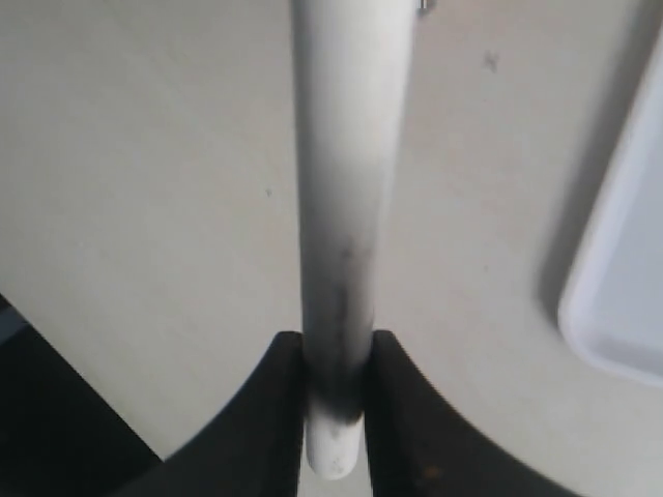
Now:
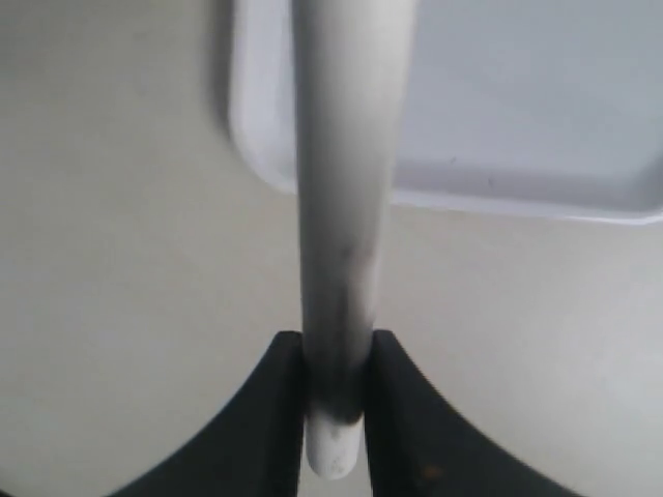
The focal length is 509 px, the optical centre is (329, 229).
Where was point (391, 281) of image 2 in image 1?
[658, 450]
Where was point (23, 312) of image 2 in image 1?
hidden
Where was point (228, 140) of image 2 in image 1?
[546, 307]
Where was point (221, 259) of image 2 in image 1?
[512, 398]
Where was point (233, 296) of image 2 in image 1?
[513, 432]
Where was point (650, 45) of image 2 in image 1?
out of view
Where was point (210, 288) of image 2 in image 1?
[495, 420]
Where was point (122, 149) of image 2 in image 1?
[459, 298]
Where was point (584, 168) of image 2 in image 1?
out of view
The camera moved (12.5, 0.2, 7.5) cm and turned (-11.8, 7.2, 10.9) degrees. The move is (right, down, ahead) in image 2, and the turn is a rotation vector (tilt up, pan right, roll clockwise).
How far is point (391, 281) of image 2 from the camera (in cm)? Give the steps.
Match in image 1: (658, 450)
Lens distortion: small
Without the rotation = (658, 450) rotated by (11.8, -7.2, -10.9) degrees = (582, 273)
Parallax in x = 582 - 391 = 191 px
Pixels from centre = 582 - 329 = 253 px
Depth = (focal length × move right - pixels from centre × move ahead) / parallax = (509 × 12.5 - 253 × 7.5) / 191 = (6362.5 - 1897.5) / 191 = 4465 / 191 = 23.4 cm
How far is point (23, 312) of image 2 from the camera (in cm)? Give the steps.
Match in image 1: hidden, so can't triangulate
Depth ≈ 24.9 cm
